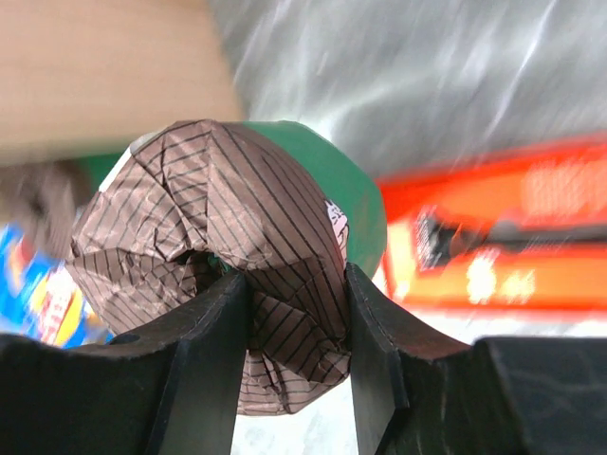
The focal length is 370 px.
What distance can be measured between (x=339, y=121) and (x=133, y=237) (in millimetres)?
200

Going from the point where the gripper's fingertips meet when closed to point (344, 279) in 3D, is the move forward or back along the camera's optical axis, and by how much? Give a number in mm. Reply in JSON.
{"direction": "back", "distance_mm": 22}

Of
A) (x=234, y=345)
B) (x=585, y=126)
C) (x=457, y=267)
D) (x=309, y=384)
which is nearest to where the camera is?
(x=234, y=345)

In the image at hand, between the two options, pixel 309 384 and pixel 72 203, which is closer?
pixel 309 384

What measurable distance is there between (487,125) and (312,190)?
17.2 cm

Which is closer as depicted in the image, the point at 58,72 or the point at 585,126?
the point at 58,72

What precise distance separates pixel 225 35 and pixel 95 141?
0.522 feet

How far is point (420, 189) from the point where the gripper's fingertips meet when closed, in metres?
0.148

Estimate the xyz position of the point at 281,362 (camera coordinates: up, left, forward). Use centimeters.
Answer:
(-4.7, 1.0, 12.8)

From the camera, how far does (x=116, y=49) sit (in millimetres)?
232

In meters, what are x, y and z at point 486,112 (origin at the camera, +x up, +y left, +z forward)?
(0.074, -0.114, 0.241)

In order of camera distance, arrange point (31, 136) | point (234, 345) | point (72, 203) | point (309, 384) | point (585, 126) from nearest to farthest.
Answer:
point (234, 345) < point (309, 384) < point (31, 136) < point (585, 126) < point (72, 203)

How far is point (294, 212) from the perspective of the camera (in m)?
0.119

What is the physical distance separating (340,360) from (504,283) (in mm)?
176

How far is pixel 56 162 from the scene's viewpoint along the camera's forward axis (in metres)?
0.295

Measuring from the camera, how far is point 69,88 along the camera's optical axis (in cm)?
20.2

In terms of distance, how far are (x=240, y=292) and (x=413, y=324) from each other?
0.054 m

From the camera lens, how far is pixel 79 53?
211 millimetres

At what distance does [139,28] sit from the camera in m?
0.251

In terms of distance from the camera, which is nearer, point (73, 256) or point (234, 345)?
point (234, 345)

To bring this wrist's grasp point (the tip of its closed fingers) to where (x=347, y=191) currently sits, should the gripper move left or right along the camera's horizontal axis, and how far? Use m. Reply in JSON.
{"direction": "right", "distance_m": 0.022}

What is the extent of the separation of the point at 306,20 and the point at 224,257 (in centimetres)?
22.9

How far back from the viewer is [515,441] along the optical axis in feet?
0.092

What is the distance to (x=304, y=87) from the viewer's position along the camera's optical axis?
0.964ft

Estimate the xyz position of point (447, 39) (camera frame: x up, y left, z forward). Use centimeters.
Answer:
(12.1, -8.9, 24.0)

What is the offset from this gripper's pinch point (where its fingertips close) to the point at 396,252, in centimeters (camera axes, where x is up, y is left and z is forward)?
(-0.2, -7.0, 13.2)

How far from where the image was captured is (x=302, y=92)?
29.6 centimetres
